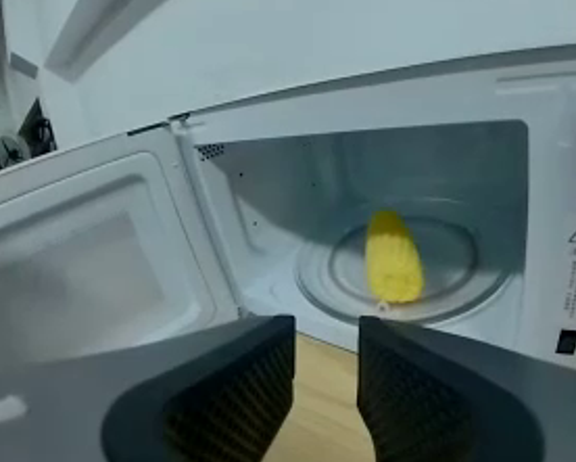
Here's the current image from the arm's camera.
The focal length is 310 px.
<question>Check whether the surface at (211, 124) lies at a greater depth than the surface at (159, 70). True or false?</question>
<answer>False.</answer>
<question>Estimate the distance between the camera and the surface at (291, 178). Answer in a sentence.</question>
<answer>The photo places the surface at (291, 178) at a depth of 448 mm.</answer>
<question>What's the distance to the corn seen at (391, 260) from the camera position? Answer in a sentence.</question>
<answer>In camera coordinates, the corn seen at (391, 260) has a depth of 274 mm.</answer>
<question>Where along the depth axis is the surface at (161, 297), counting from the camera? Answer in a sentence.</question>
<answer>The camera's distance to the surface at (161, 297) comes out to 330 mm.</answer>
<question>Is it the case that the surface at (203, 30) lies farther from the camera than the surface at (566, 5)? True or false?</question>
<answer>True.</answer>
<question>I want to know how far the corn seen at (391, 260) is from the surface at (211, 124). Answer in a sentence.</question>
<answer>Going straight from the corn seen at (391, 260) to the surface at (211, 124) covers 201 mm.</answer>
